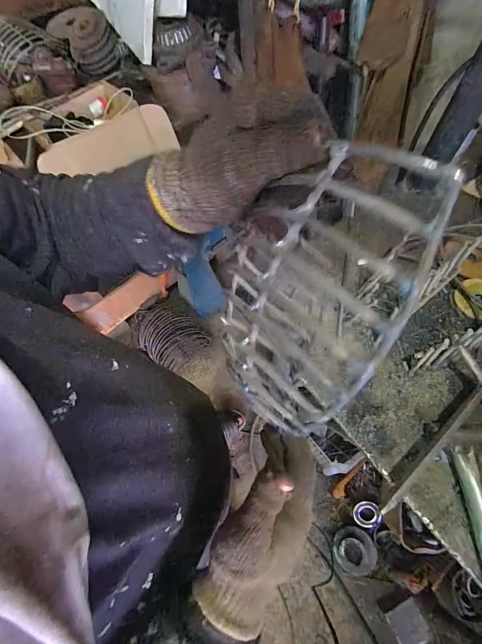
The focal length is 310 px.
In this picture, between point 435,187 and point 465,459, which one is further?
point 465,459

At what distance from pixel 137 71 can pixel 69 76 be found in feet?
0.96

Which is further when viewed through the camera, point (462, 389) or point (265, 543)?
point (462, 389)

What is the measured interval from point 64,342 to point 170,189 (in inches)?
5.40

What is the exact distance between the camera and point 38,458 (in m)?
0.16

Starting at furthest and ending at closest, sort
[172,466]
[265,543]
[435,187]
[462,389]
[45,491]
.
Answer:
1. [462,389]
2. [172,466]
3. [265,543]
4. [45,491]
5. [435,187]

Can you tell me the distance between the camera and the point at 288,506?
9.96 inches

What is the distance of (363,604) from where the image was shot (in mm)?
946

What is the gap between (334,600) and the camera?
984mm

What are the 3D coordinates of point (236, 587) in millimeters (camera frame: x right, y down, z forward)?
(-3, 199, 229)

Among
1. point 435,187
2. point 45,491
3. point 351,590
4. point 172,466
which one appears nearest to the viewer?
point 435,187

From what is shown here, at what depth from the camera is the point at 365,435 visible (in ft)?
1.26

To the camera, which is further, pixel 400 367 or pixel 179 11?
pixel 179 11

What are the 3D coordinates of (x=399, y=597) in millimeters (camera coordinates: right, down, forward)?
(490, 847, 922)

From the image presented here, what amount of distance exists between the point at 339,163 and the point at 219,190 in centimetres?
7.8

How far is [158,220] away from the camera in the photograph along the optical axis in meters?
0.26

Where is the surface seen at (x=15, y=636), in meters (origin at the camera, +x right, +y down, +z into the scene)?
(-0.099, 0.138, 0.137)

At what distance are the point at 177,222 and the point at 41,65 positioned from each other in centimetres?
130.2

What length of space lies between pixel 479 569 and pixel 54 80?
1635 mm

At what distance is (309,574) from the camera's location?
1.01 meters

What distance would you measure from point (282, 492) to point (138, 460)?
4.49 inches

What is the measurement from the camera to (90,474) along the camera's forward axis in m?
0.21

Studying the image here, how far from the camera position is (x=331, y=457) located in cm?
101.0
